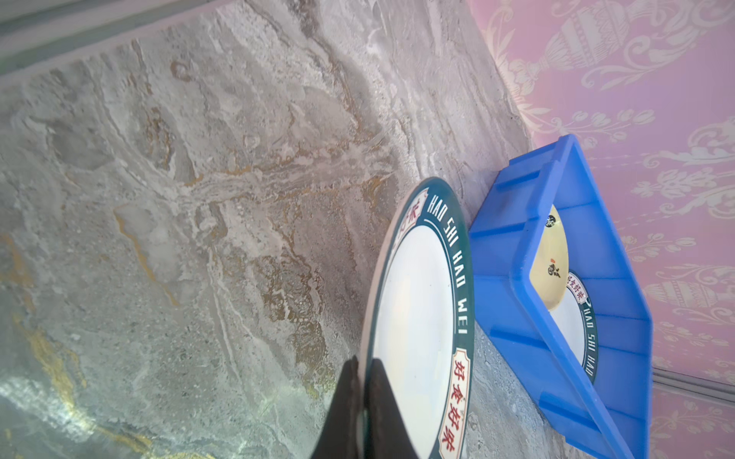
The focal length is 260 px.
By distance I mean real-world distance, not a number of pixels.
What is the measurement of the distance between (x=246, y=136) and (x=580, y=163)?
389 mm

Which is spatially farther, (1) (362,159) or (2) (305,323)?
(1) (362,159)

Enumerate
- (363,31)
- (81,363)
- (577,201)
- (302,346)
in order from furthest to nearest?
1. (577,201)
2. (363,31)
3. (302,346)
4. (81,363)

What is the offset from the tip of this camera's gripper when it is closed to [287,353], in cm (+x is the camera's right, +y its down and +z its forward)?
(-5.9, 4.1, 10.4)

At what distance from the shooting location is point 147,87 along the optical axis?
175mm

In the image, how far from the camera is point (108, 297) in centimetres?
15.1

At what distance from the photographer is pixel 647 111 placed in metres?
0.408

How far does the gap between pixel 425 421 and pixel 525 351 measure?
18.8cm

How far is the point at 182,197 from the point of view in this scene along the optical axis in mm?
177

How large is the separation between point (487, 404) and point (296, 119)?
1.246ft

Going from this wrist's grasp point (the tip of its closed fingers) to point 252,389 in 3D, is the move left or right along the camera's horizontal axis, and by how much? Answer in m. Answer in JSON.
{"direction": "left", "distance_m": 0.079}

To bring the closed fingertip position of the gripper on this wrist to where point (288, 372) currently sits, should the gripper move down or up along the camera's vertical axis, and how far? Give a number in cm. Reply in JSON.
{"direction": "down", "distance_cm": 5.4}

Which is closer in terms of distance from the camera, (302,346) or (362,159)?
(302,346)

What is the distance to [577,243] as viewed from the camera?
40.3cm

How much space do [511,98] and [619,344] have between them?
43.3 centimetres

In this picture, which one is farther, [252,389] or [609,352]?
[609,352]

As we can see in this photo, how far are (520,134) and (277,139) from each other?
446mm

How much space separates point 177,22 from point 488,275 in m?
0.329

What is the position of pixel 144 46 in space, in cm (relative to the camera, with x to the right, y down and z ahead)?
(-15.1, -11.5, 17.7)

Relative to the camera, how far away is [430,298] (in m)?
0.183

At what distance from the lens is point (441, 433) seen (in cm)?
17.3

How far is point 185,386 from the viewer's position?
6.49 inches

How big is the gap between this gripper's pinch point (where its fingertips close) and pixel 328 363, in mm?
137

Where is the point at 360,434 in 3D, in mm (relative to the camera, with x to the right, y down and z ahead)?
(-1, 54, 71)

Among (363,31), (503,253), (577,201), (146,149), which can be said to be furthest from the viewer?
(577,201)

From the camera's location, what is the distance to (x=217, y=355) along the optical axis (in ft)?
0.576

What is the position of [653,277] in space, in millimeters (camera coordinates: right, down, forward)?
(640, 109, 571)
